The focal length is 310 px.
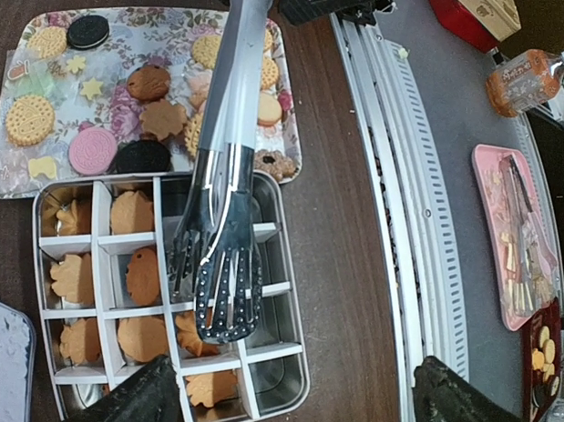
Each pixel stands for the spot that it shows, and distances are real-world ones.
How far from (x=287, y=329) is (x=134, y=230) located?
0.455 feet

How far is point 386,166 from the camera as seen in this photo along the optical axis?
34.7 cm

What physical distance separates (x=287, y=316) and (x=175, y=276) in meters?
0.089

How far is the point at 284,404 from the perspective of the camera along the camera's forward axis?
0.644 feet

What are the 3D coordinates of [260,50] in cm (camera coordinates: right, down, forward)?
(-1.4, -10.0, 17.4)

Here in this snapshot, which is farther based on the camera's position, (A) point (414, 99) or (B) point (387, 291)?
(A) point (414, 99)

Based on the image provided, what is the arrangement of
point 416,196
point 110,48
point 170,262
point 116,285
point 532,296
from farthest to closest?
point 532,296, point 416,196, point 110,48, point 116,285, point 170,262

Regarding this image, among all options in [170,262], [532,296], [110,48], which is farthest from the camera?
[532,296]

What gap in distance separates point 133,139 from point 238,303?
17.9 cm

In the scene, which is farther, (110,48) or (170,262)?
(110,48)

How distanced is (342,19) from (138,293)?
1.432 feet

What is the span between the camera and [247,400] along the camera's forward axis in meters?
0.188

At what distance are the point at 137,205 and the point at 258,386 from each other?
172 millimetres

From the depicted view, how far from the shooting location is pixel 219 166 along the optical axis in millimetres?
161

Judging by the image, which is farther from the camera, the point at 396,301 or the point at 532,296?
the point at 532,296

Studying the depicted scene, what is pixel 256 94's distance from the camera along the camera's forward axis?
174 millimetres

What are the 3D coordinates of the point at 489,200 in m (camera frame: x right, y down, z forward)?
(0.320, -0.018, 0.399)

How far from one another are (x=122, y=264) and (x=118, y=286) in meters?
0.018

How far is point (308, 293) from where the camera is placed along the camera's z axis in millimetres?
277

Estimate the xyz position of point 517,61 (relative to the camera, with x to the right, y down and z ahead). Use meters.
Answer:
(0.448, -0.294, 0.423)

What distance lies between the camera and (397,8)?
0.455 metres

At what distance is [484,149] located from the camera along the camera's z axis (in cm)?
42.6

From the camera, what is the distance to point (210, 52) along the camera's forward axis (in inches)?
11.28
